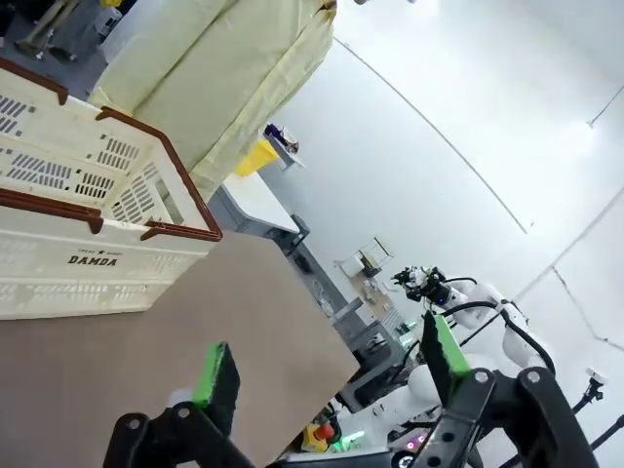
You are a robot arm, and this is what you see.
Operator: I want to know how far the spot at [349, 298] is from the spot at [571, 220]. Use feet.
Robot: 9.7
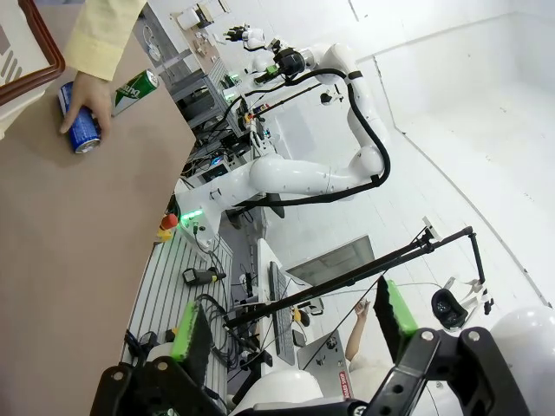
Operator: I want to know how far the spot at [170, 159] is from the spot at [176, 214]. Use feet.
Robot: 0.7
